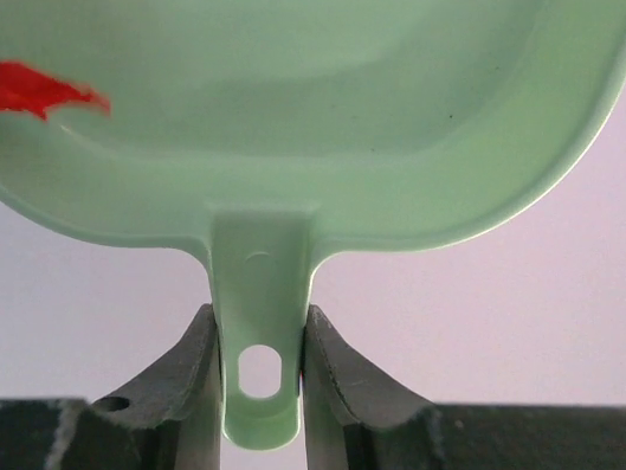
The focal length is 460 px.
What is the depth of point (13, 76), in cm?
10.7
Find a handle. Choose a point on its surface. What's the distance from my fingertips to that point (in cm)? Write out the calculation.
Where the fingertips would meet: at (262, 304), depth ≈ 14.9 cm
Handle: at (258, 266), depth ≈ 11.8 cm
Forward = object depth - fingertip depth = 11.8 - 14.9 = -3.1 cm
Right of the fingertips ≈ -0.1 cm
Down from the fingertips ≈ -1.3 cm
Total distance = √(forward² + right² + down²) = √((-3.1)² + (-0.1)² + (-1.3)²) = 3.4 cm
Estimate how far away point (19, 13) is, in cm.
10.7
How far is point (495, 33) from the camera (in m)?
0.119
